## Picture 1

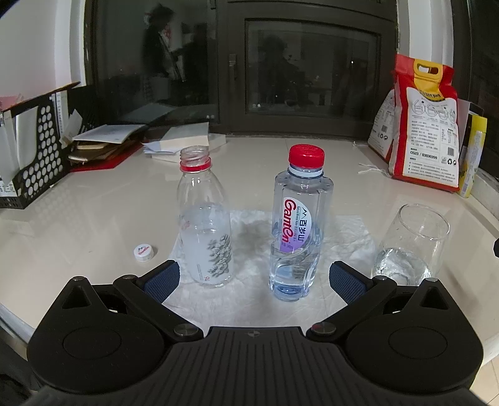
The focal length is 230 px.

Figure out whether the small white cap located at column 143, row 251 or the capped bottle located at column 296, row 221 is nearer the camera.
The nearer one is the capped bottle.
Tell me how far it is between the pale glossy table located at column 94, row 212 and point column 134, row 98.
Straight line: 0.665 meters.
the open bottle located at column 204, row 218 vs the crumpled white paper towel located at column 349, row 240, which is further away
The crumpled white paper towel is further.
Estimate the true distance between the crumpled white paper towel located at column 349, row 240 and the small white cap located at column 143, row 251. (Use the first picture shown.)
Approximately 0.332 meters.
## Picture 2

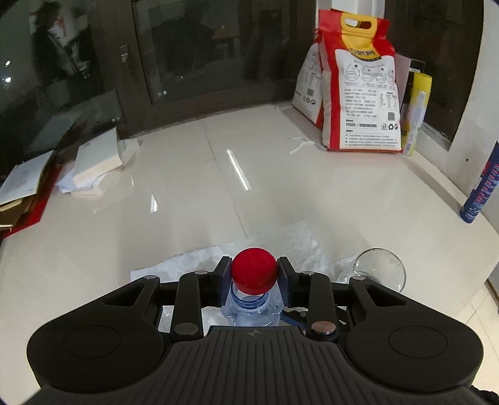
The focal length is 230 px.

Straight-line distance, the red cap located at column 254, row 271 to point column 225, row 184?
It's about 0.400 meters.
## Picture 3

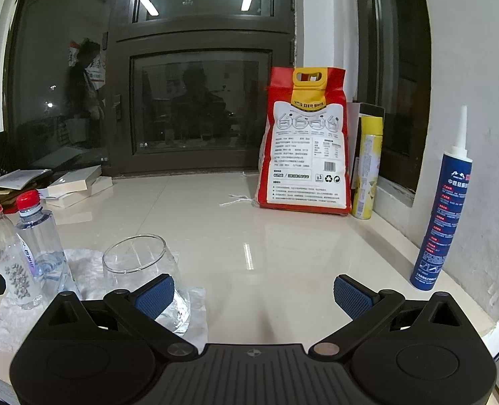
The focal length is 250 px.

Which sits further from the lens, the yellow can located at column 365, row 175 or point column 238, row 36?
point column 238, row 36
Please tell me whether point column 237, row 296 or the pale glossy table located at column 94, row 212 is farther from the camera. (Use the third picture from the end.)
Looks like the pale glossy table located at column 94, row 212.
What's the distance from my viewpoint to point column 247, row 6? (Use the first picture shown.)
Approximately 0.632 meters.
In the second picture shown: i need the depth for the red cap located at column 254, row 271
That's 0.138 meters.
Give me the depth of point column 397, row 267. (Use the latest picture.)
I'd estimate 0.379 meters.
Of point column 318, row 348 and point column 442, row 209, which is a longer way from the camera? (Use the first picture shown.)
Point column 442, row 209 lies farther out.
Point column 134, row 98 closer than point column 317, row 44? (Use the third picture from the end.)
No
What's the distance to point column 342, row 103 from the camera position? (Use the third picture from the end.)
0.837 meters from the camera.
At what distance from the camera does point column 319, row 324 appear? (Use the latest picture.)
Looks like 0.277 meters.
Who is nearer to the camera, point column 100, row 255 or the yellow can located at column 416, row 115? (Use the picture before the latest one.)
It's point column 100, row 255.
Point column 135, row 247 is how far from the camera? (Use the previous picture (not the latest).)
I'd say 0.409 meters.
